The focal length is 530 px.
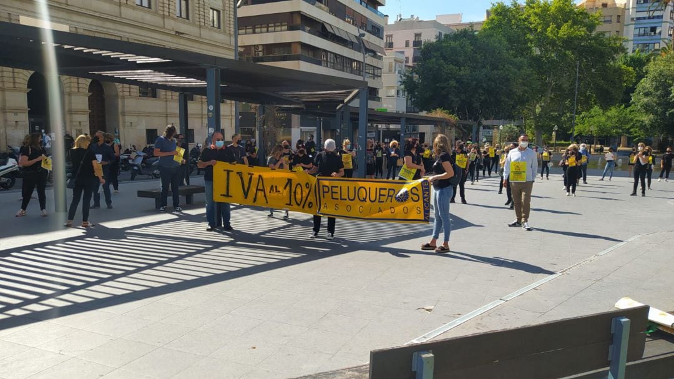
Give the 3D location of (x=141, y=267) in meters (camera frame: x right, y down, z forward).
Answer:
(-2.63, 1.05, 7.13)

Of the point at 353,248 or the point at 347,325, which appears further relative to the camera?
the point at 353,248

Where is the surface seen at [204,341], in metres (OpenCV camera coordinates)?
(-1.16, 1.34, 4.65)

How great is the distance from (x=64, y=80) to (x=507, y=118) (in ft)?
139

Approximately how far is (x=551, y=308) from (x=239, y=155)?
8.05 m

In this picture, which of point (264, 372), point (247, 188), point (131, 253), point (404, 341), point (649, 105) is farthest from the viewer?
point (649, 105)

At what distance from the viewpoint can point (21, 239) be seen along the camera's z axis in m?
8.64

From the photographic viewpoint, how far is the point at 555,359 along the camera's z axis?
102 inches

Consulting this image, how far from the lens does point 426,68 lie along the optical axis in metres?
48.9

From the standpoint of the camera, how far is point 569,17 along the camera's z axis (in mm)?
56750

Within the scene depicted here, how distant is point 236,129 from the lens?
21.0 m

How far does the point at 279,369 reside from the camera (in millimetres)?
4133

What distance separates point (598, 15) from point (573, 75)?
6.89m

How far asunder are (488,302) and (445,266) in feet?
5.38

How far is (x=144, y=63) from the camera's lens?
10430 millimetres

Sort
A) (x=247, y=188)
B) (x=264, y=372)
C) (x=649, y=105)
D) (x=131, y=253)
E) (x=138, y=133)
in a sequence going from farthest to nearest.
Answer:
(x=649, y=105)
(x=138, y=133)
(x=247, y=188)
(x=131, y=253)
(x=264, y=372)

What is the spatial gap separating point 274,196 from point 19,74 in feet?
80.1

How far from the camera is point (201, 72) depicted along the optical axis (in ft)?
37.9

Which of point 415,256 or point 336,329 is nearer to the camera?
point 336,329

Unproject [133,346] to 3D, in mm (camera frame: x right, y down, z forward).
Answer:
(-1732, 1336, 4523)

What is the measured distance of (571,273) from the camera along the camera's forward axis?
726 cm

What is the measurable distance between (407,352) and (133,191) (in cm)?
1508

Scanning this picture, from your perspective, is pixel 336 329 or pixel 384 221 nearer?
pixel 336 329
